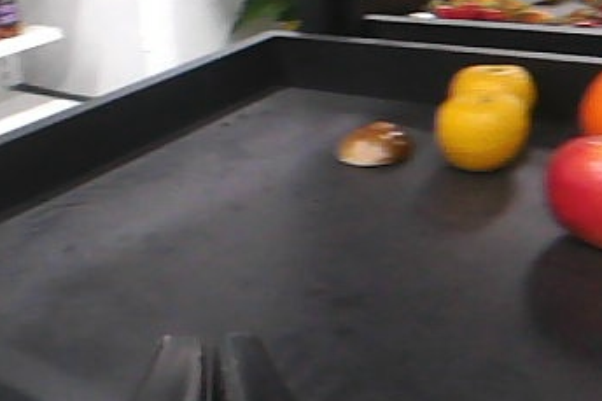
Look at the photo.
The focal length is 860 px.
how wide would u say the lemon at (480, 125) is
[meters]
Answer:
0.087 meters.
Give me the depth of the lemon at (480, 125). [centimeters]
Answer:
81.6 centimeters.
